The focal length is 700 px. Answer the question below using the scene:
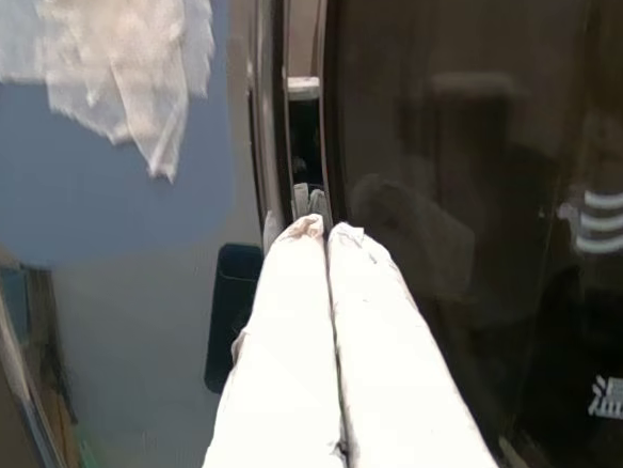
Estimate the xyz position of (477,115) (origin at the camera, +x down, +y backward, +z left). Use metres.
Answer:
(-0.025, -0.154, -0.035)

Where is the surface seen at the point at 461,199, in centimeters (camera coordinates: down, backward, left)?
(-0.7, -15.7, -3.2)

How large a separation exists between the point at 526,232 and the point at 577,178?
15 millimetres

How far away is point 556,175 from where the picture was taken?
15.7 cm

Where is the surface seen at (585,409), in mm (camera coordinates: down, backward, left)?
(42, -169, -65)

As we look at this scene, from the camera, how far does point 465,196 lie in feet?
0.52

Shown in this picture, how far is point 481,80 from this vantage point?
0.498ft

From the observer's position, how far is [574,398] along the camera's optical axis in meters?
0.17

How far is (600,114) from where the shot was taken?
0.15m

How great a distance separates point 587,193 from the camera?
0.16 metres

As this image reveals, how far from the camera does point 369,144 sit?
152mm

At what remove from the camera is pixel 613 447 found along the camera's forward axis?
17.3 cm

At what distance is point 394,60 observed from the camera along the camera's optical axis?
149 mm
